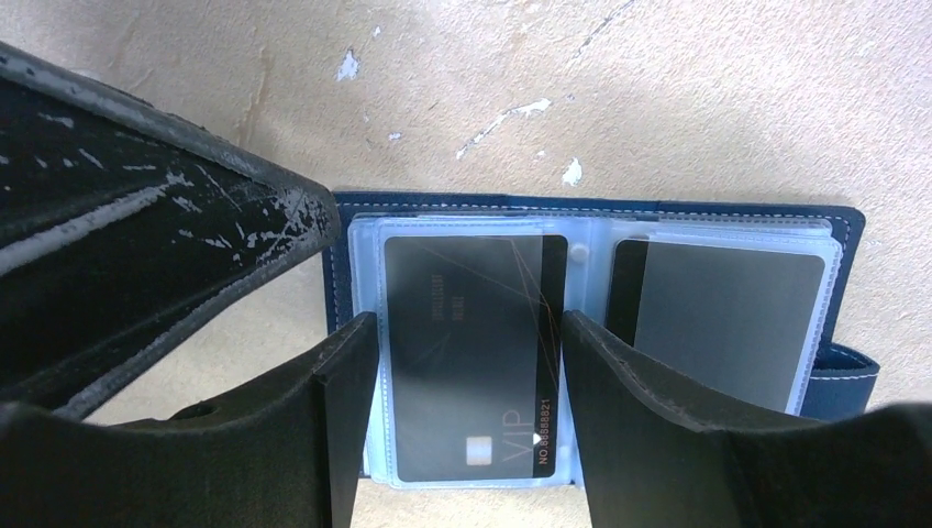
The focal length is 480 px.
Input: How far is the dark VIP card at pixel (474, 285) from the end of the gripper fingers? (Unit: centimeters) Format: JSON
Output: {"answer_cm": 1.4}
